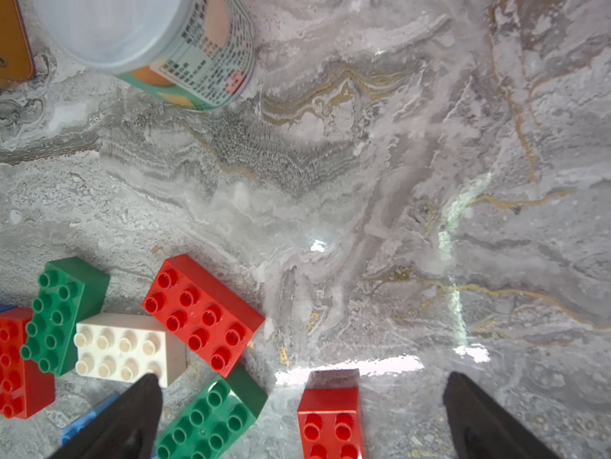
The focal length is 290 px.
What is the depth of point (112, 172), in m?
0.193
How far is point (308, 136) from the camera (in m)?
0.163
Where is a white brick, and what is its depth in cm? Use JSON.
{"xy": [127, 346], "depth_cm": 17.2}
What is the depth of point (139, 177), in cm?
18.9
